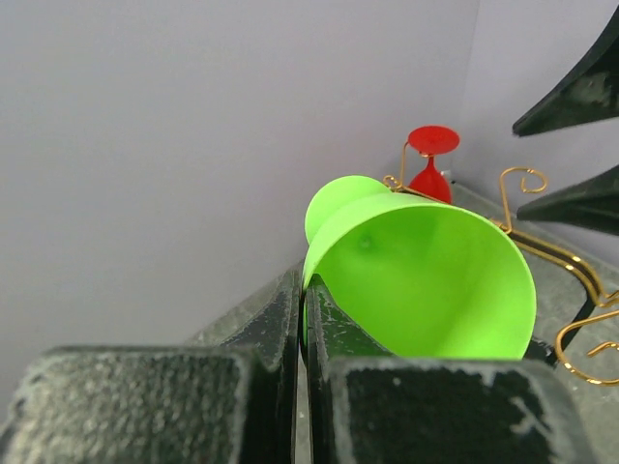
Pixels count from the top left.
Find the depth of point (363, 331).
approximately 9.0 centimetres
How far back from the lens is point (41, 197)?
approximately 42.6 centimetres
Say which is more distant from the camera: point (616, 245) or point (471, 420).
point (616, 245)
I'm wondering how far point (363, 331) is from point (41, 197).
approximately 46.7 centimetres
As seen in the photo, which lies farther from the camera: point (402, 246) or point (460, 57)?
point (460, 57)
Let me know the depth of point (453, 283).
approximately 17.4 centimetres
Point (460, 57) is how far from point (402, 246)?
approximately 70.1 centimetres
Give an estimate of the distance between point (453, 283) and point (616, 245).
approximately 74.0 centimetres
